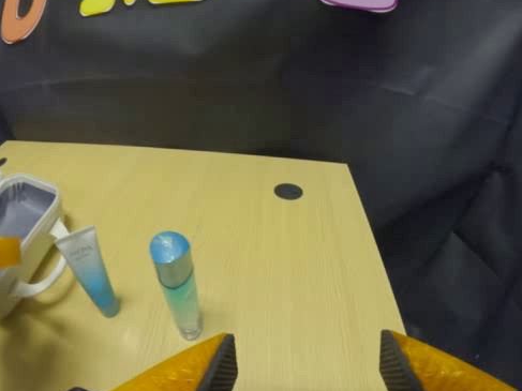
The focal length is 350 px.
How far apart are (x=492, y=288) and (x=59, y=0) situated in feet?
4.509

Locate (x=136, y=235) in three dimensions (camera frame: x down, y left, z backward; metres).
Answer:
(0.071, 0.207, -0.554)

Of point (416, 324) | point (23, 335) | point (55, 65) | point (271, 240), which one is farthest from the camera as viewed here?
point (416, 324)

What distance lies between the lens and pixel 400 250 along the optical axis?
3.110 feet

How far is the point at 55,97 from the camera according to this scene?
768mm

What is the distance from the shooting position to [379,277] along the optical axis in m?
0.506

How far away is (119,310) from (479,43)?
2.892ft

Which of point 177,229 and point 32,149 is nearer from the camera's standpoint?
point 177,229

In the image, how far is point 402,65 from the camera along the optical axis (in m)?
0.654

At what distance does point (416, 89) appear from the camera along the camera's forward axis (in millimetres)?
680

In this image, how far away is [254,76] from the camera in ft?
2.321

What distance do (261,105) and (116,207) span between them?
38.5cm

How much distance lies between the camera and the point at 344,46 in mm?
646

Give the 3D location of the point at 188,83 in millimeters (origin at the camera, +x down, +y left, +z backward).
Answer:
(-281, 164, -729)

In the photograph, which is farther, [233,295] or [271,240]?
[271,240]

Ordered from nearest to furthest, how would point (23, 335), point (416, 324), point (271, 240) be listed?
point (23, 335)
point (271, 240)
point (416, 324)

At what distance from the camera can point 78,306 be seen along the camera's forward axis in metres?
0.414

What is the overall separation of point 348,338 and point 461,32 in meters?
0.711

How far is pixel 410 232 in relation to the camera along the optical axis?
90.5 cm

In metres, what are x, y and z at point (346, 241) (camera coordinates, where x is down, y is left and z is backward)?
(0.087, -0.143, -0.579)

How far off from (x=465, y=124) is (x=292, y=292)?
1.967 ft

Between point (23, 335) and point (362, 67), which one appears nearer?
point (23, 335)

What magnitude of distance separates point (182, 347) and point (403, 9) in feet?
2.536
